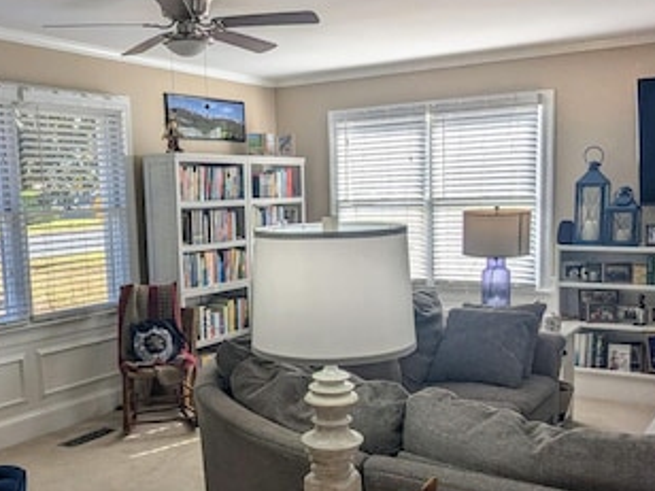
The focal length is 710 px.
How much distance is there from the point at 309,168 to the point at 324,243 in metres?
4.72

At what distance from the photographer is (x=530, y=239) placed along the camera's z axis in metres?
5.02

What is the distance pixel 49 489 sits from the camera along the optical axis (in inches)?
134

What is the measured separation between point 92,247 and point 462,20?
267cm

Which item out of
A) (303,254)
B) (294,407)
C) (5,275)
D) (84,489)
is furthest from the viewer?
(5,275)

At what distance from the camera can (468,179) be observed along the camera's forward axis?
542 centimetres

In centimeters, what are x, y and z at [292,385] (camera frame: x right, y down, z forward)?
(-10, 42, 207)

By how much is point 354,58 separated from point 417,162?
0.97 meters

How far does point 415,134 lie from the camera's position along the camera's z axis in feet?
18.4

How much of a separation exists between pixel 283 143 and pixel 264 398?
4.20 metres

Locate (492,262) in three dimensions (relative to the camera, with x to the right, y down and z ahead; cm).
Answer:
(111, 12, 479)

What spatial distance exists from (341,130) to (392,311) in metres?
4.56

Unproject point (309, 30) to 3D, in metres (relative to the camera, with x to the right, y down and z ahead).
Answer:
(-0.11, -1.26, 4.24)

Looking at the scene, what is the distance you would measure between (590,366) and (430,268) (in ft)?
4.68

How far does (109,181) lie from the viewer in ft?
15.4

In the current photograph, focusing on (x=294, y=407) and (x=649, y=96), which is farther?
(x=649, y=96)

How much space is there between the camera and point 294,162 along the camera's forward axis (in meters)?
5.83

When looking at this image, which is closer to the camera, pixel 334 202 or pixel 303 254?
pixel 303 254

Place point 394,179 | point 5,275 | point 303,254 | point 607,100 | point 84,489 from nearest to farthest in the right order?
point 303,254, point 84,489, point 5,275, point 607,100, point 394,179

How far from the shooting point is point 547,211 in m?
5.10

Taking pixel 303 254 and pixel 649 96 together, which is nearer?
pixel 303 254

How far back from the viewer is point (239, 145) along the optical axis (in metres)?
5.76

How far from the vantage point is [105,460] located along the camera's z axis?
3784 mm
